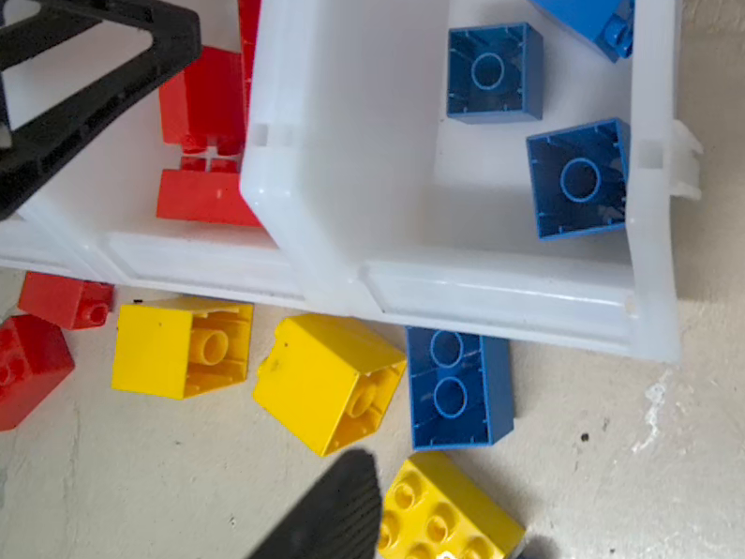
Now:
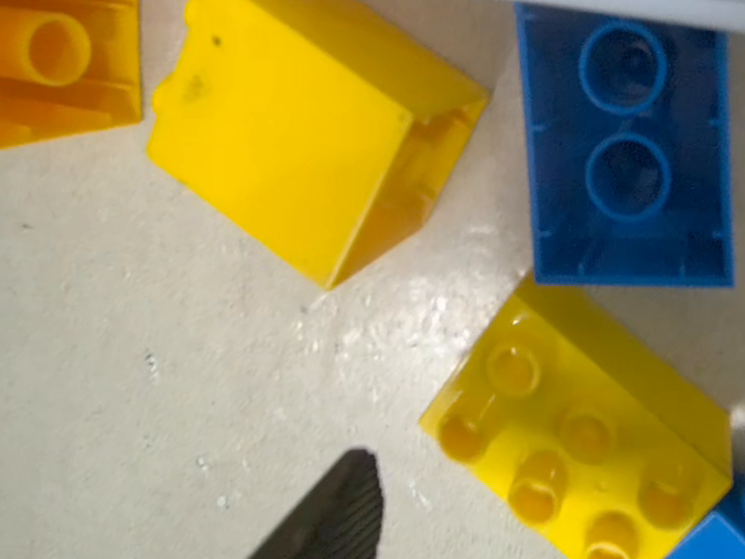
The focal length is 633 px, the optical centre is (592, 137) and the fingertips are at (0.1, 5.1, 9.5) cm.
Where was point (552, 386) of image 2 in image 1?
[421, 506]
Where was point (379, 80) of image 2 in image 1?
[348, 358]
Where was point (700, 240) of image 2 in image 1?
[480, 425]
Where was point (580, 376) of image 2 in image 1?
[434, 499]
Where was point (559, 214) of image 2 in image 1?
[423, 416]
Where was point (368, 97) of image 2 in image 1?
[342, 366]
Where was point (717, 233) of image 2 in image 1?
[484, 420]
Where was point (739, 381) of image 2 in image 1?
[531, 507]
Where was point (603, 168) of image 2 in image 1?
[440, 393]
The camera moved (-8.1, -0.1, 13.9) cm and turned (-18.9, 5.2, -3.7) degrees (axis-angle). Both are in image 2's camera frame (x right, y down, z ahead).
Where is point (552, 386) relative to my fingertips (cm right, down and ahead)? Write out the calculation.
In image 1: (421, 506)
Lens distortion: small
With the camera's turn undone = (421, 506) rotated by (18.9, -5.2, 3.7) degrees = (367, 258)
Disparity in x = 367 - 552 = -185 px
Pixels from centre = 367 - 592 = -225 px
Depth = (focal length × move right - pixels from centre × move ahead) / disparity = (633 × (-8.1) - (-225) × 13.9) / (-185) = (-5127.3 - (-3127.5)) / (-185) = -1999.8 / (-185) = 10.8 cm
Right of the camera ≈ -0.7 cm
Down from the camera ≈ 4.0 cm
From the fingertips = (right, down, depth) - fingertips = (-0.7, 4.0, 10.8) - (0.1, 5.1, 9.5) = (-0.8, -1.1, 1.3) cm
Between the fingers? no
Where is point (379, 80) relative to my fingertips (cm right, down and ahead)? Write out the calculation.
In image 1: (348, 358)
Lens distortion: small
With the camera's turn undone = (348, 358) rotated by (18.9, -5.2, 3.7) degrees = (287, 128)
Disparity in x = 287 - 379 = -92 px
Pixels from centre = 287 - 592 = -305 px
Depth = (focal length × move right - pixels from centre × move ahead) / disparity = (633 × (-8.1) - (-305) × 13.9) / (-92) = (-5127.3 - (-4239.5)) / (-92) = -887.8 / (-92) = 9.7 cm
Right of the camera = (x - centre x) × depth / focal length = (379 - 592) × 9.7 / 633 = -3.3 cm
Down from the camera = (y - centre y) × depth / focal length = (80 - 137) × 9.7 / 633 = -0.9 cm
From the fingertips = (right, down, depth) - fingertips = (-3.3, -0.9, 9.7) - (0.1, 5.1, 9.5) = (-3.4, -6.0, 0.2) cm
Between the fingers? no
